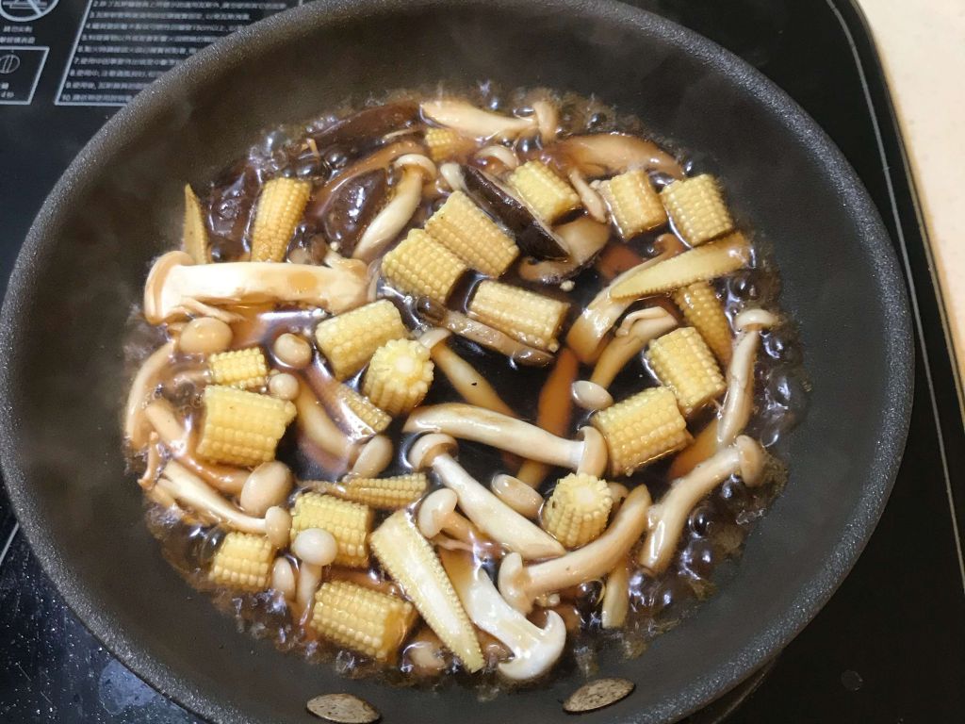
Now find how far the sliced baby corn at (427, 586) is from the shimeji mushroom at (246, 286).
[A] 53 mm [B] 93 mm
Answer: B
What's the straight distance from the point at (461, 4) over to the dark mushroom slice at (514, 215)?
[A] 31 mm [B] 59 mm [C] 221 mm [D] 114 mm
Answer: B
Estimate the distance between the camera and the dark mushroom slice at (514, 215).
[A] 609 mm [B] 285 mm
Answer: B
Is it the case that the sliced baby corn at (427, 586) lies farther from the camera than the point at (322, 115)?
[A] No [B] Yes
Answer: A
